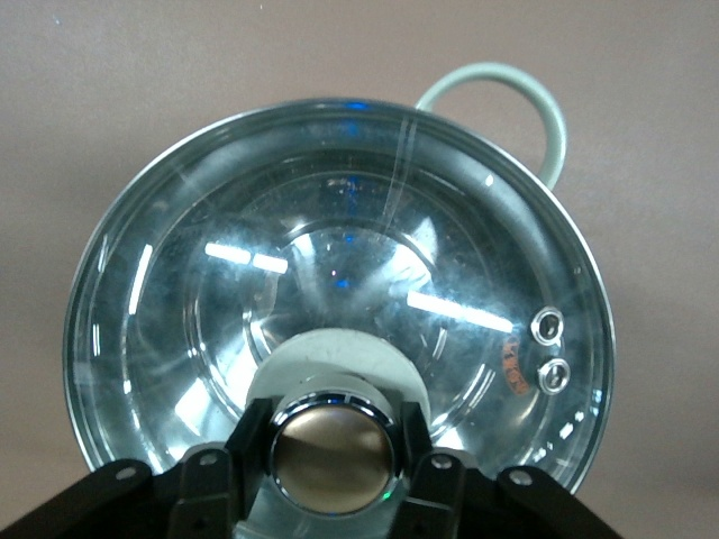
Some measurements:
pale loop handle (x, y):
x=538, y=92
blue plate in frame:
No
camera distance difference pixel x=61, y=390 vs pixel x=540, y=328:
14.0 centimetres
